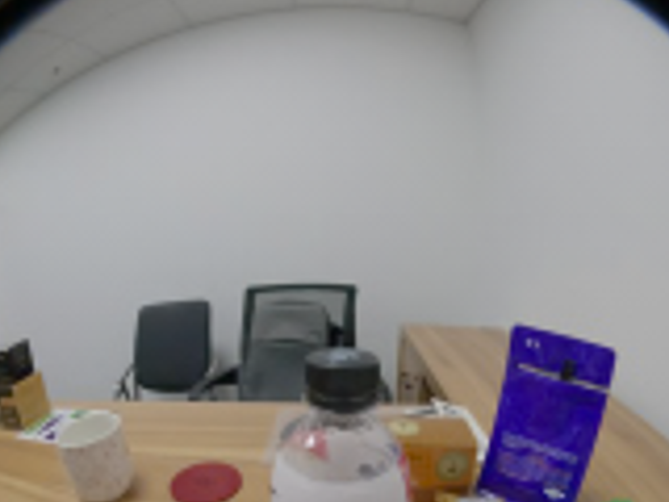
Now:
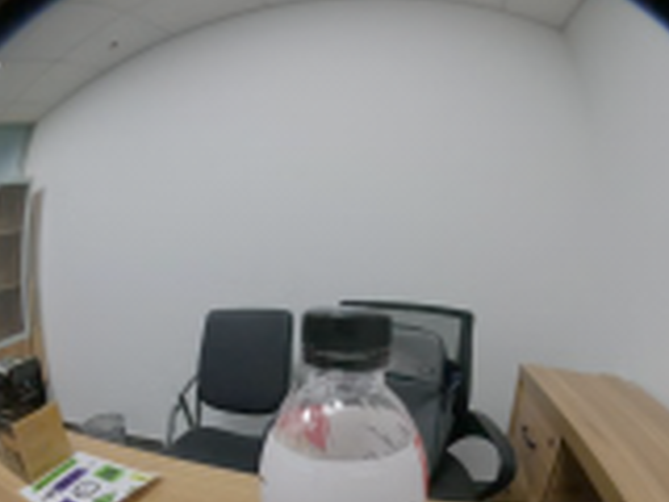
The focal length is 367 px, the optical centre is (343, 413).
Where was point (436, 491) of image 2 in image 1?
hidden
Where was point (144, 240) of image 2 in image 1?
[82, 250]
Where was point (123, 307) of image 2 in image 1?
[66, 312]
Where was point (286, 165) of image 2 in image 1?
[201, 175]
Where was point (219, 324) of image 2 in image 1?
[150, 317]
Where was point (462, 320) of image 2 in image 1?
[347, 293]
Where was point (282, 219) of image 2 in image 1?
[198, 222]
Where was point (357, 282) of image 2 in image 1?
[264, 271]
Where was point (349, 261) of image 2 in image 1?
[256, 253]
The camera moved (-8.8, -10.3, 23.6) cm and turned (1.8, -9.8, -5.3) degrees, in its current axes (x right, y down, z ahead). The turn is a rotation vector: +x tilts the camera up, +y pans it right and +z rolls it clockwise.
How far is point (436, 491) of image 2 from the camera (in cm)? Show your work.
Same point in image 1: hidden, so can't triangulate
Depth ≈ 93.5 cm
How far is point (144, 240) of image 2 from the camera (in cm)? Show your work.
Same point in image 1: (82, 250)
Lens distortion: too large to triangulate
Depth ≈ 145.9 cm
